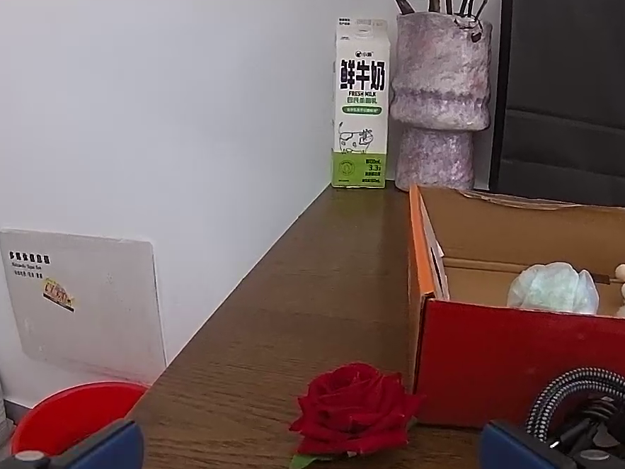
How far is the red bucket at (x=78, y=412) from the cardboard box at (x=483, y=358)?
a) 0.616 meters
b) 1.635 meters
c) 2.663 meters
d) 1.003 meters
d)
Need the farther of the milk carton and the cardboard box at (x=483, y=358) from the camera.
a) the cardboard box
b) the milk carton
b)
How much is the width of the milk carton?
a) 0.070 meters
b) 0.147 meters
a)
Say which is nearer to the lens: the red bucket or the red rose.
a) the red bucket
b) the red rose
b)
